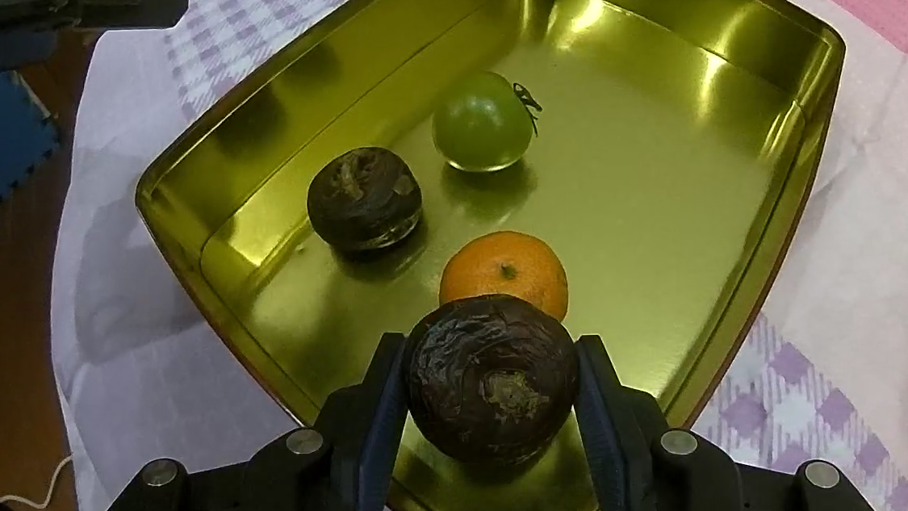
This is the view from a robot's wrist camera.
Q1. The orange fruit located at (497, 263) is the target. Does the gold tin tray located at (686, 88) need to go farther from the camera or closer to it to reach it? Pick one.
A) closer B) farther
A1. A

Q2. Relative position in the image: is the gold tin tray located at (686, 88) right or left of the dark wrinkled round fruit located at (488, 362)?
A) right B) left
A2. A

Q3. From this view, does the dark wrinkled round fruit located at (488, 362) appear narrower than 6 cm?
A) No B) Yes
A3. B

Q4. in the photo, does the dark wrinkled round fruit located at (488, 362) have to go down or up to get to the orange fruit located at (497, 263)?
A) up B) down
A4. A

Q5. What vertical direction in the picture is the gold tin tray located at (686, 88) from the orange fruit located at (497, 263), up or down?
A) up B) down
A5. A

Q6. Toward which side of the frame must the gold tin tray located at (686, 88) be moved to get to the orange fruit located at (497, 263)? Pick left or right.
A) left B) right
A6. A

